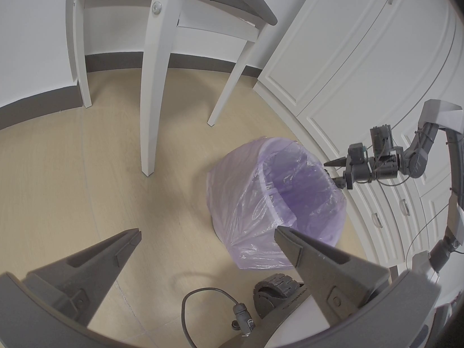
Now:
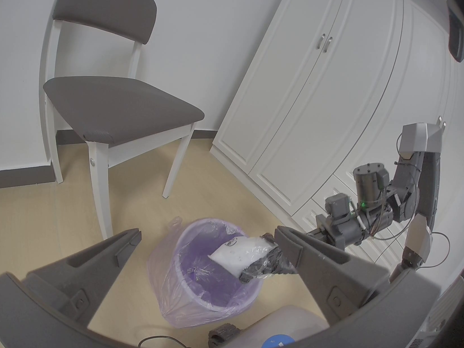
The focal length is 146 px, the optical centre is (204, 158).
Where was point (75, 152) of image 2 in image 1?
[106, 77]
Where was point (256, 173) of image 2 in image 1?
[306, 116]
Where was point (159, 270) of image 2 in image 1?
[231, 195]
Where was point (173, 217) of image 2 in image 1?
[221, 147]
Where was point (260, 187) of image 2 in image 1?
[308, 132]
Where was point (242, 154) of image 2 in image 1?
[293, 93]
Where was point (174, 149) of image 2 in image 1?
[216, 81]
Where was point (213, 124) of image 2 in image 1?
[258, 62]
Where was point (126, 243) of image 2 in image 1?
on the gripper
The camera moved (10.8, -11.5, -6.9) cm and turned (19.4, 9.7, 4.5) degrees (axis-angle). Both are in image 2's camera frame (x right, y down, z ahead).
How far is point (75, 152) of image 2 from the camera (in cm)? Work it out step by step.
In image 1: (106, 77)
Lens distortion: too large to triangulate
Depth by eye ≈ 62.4 cm
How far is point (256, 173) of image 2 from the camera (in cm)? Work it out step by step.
In image 1: (306, 116)
Lens distortion: too large to triangulate
Depth by eye ≈ 94.8 cm
